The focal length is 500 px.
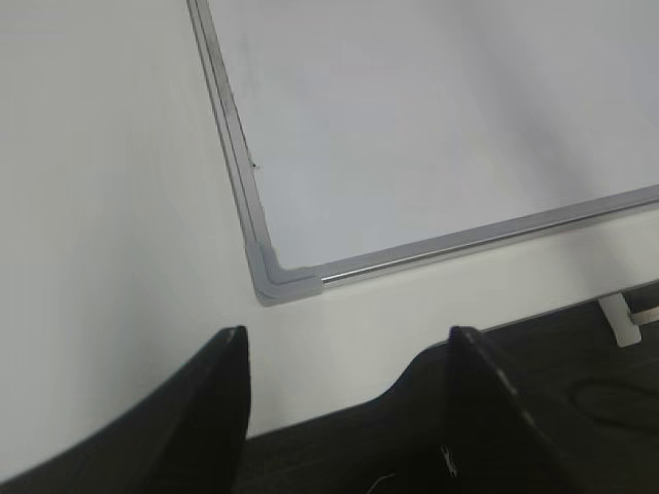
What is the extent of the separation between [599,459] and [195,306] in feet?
1.103

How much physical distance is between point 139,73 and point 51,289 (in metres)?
0.206

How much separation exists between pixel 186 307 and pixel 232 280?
1.49 inches

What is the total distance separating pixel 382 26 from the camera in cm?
49.5

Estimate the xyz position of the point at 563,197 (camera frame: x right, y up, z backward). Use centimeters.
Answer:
(19.6, 2.8, -42.9)

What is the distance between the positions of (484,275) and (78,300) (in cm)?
30.6

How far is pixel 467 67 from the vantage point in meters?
0.480

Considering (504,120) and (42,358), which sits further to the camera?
(504,120)

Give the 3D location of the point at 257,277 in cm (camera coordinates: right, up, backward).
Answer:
(-5.4, -3.5, -38.1)

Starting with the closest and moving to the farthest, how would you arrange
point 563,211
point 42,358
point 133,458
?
point 133,458
point 42,358
point 563,211

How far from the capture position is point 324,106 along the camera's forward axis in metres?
0.452

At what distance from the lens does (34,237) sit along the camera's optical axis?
15.34 inches

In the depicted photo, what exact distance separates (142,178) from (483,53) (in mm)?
334

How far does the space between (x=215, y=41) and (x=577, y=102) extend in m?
0.339

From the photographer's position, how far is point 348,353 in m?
0.368

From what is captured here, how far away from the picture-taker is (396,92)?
18.26 inches

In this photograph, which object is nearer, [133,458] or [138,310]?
[133,458]

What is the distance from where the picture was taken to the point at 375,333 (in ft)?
1.231

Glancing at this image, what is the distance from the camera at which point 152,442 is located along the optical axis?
0.074m

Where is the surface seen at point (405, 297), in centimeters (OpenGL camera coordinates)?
(5.8, -5.1, -38.8)

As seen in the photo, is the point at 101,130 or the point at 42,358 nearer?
the point at 42,358

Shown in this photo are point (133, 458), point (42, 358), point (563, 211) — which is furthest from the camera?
point (563, 211)

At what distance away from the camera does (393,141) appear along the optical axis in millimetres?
441
